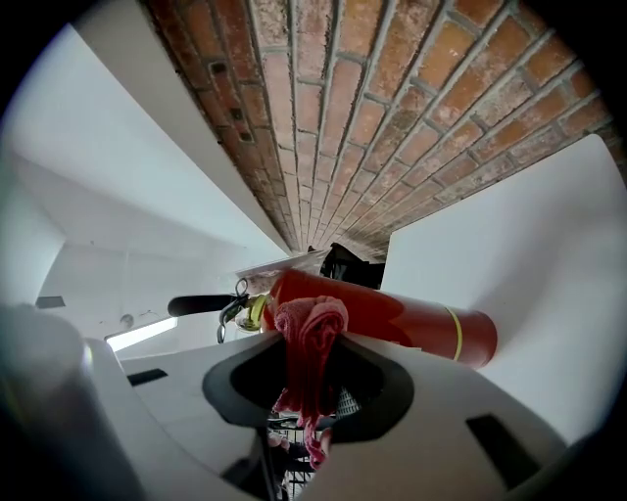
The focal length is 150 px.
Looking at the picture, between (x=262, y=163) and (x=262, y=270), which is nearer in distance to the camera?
(x=262, y=270)

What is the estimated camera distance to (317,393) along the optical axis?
3.37 inches

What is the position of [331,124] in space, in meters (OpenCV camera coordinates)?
(0.048, -0.283, 0.249)

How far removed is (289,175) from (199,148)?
0.301 meters

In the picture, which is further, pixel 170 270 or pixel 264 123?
pixel 170 270

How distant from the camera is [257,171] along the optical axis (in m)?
0.492

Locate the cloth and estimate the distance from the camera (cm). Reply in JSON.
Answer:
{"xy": [309, 363], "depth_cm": 8.9}

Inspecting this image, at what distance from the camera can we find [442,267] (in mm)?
343

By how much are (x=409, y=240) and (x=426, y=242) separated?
4.03 inches

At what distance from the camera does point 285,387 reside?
89mm

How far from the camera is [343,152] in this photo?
32.0cm

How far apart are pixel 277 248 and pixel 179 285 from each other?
211.5cm

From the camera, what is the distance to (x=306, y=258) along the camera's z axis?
0.190 metres

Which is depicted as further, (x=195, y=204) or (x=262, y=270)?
(x=195, y=204)

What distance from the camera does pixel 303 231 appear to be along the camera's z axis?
119.7 centimetres

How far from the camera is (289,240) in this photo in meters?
1.762

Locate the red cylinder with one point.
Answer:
(415, 328)

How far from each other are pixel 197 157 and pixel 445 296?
70.5 centimetres

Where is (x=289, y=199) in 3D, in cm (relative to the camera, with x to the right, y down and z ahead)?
(-9.2, -28.2, 67.3)
